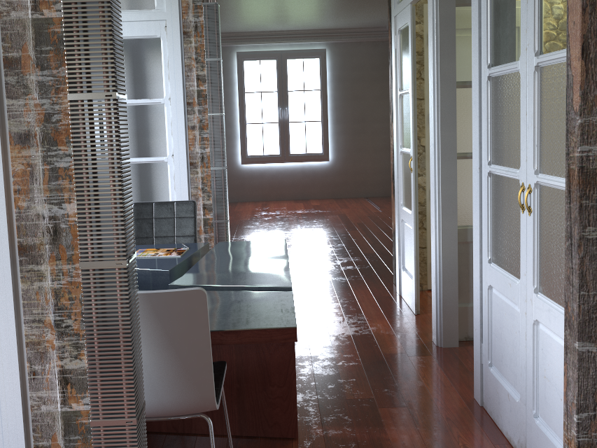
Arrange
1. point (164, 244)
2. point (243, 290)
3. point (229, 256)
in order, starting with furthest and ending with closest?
point (164, 244)
point (229, 256)
point (243, 290)

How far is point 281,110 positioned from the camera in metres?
10.8

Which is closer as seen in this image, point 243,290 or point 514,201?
point 514,201

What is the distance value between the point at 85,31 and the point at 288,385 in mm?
1866

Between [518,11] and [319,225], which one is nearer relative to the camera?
[518,11]

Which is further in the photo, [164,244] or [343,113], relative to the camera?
[343,113]

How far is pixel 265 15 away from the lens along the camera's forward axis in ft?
29.5

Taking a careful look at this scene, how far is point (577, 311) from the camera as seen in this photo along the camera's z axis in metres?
1.47

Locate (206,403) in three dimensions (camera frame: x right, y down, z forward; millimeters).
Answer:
(-301, 582, 2050)

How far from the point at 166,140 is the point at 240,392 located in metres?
2.31

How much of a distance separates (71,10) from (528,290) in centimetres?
192

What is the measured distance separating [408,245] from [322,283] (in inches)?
40.9

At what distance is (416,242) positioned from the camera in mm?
4443

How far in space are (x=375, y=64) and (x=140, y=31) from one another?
7140 millimetres

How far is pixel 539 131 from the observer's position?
229 centimetres

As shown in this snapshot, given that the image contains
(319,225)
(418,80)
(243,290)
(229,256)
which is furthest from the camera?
(319,225)

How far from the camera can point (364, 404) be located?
316 centimetres

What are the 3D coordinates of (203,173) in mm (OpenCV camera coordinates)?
(-709, -373, 4587)

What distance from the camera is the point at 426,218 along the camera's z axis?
5043mm

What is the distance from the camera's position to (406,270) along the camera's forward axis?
4.81 meters

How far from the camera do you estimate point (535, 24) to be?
2.24 meters

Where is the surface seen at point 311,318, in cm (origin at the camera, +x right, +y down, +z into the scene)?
(9, 68, 450)

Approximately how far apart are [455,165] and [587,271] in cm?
230
